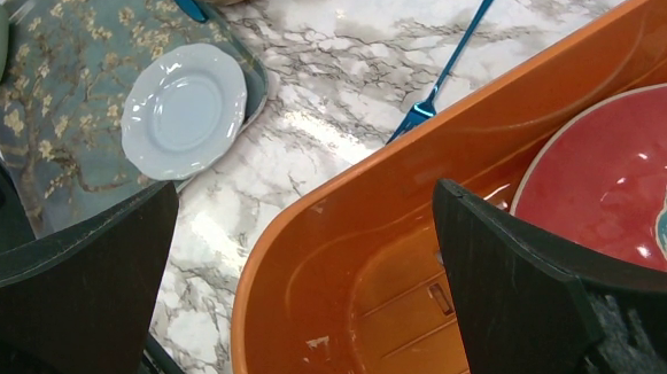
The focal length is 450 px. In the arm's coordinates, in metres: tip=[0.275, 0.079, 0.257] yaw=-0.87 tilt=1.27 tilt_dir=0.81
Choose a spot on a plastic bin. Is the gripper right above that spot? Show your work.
Plastic bin: pixel (344, 319)
Spot straight below the gripper: (407, 258)
Gap right in the image ≈ -0.047 m
Gap up in the image ≈ -0.043 m
Image right, in the arm's axes = (cos(yaw), sin(yaw)) = (cos(-0.87), sin(-0.87)) = (0.645, -0.764)
Image up, in the arm's axes = (-sin(yaw), cos(yaw)) = (0.764, 0.645)
Move = gap right × image right + gap up × image up = -0.047 × (0.645, -0.764) + (-0.043) × (0.764, 0.645) = (-0.063, 0.008) m
Goal = tip + move = (0.275, 0.079) + (-0.063, 0.008) = (0.212, 0.087) m
Distance to move = √((-0.063)² + 0.008²) = 0.064 m
Lined up (within 0.02 m)? 0.064 ≥ 0.02, so no
